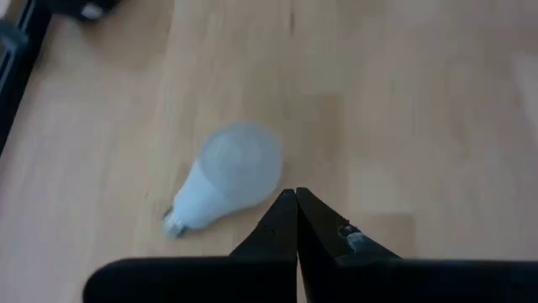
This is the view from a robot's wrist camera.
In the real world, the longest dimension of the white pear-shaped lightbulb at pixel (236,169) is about 9 centimetres.
